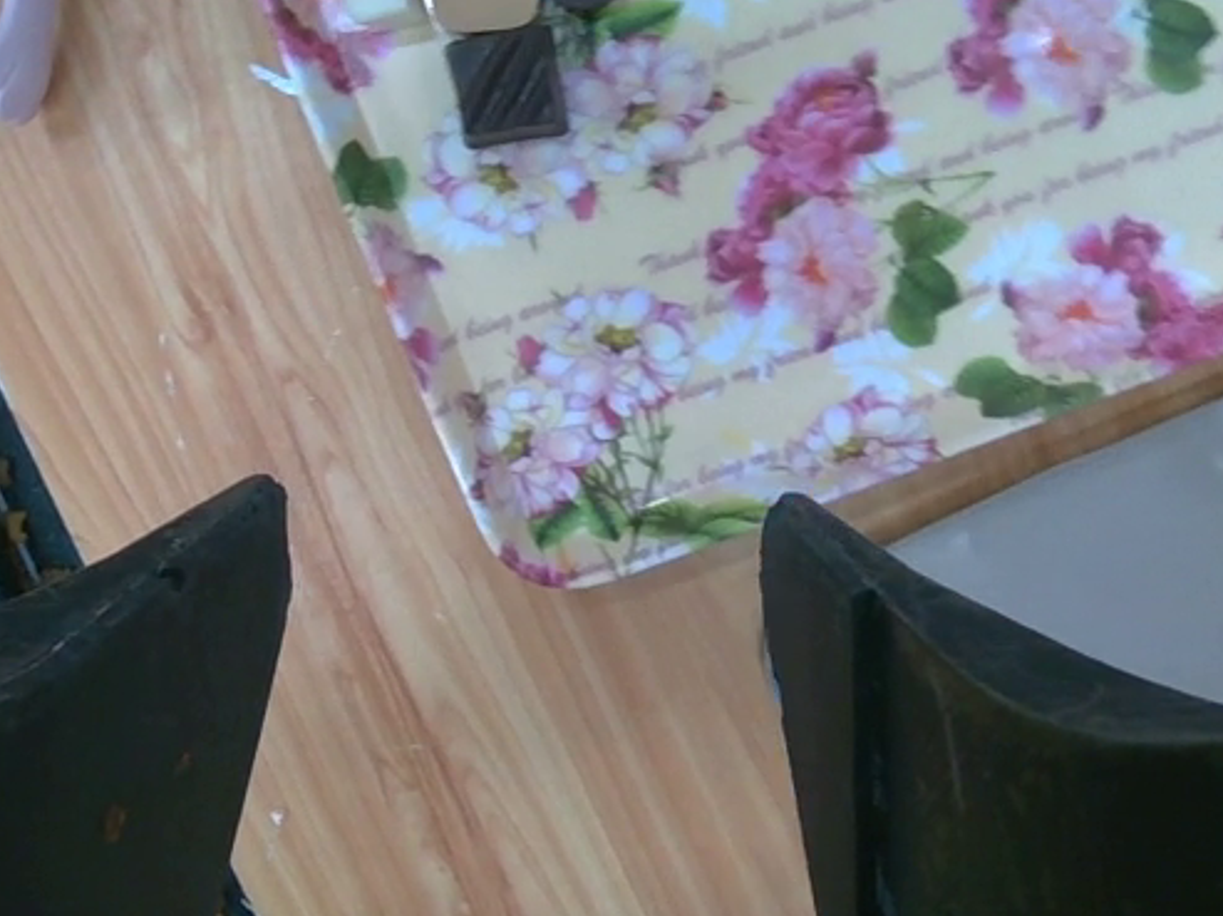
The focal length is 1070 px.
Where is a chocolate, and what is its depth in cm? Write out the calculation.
Location: (507, 68)
Opposite edges: (497, 33), (518, 140)
Apparent size = √((518 − 497)² + (140 − 33)²) = 109 px
Physical size ≈ 2.5 cm
Depth = focal length × physical size ÷ apparent size = 1070 × 2.5 ÷ 109 = 24.5 cm
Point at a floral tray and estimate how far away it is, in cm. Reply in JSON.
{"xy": [1164, 75], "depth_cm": 26.5}
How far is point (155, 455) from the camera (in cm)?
28.8
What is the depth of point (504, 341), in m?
0.278
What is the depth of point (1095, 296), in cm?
27.5
